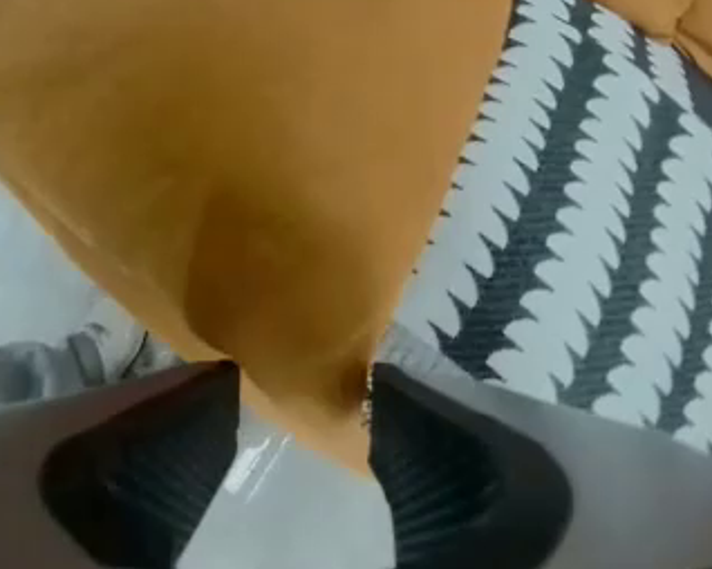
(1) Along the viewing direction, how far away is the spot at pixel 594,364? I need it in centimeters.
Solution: I'd say 16.3 cm.
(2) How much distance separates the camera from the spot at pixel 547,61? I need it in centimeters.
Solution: Estimated at 17.7 cm.
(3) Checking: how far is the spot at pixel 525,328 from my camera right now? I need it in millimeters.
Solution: I'd estimate 165 mm.
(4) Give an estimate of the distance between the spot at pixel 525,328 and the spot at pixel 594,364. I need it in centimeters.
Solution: Straight line: 4.4 cm.
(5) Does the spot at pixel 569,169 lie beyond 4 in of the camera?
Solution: Yes
